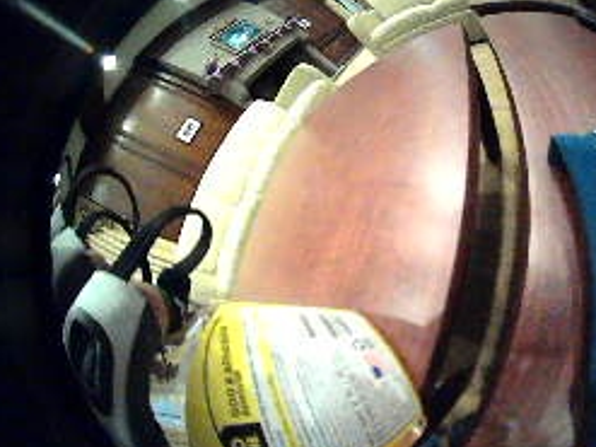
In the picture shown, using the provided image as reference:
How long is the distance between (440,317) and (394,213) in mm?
77

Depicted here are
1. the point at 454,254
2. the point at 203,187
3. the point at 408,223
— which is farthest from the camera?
the point at 203,187

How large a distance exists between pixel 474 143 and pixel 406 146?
59mm

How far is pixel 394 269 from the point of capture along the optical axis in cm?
10.7

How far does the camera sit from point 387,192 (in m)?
0.14

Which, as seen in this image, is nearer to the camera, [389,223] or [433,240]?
[433,240]

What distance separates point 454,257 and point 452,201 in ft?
0.11

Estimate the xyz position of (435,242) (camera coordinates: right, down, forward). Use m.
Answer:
(0.074, 0.010, 0.089)

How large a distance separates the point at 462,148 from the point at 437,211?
0.166 ft

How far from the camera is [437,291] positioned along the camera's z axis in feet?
0.25

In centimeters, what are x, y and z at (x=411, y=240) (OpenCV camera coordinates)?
(6.7, 1.0, 10.4)

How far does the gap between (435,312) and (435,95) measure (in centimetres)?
19.8

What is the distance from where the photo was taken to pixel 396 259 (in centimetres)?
10.8

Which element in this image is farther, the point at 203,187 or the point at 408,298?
the point at 203,187

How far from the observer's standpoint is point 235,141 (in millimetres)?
1425

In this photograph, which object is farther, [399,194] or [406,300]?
[399,194]

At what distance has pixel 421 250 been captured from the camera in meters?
0.10

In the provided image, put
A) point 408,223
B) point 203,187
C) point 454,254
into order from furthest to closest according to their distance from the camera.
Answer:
point 203,187 → point 408,223 → point 454,254

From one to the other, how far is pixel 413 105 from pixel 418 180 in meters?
0.11

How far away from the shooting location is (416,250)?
0.10m

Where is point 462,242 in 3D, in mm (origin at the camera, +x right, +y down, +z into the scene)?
(85, 10, 78)

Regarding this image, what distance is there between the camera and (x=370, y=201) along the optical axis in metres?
0.15

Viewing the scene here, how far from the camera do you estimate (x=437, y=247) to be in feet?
0.28
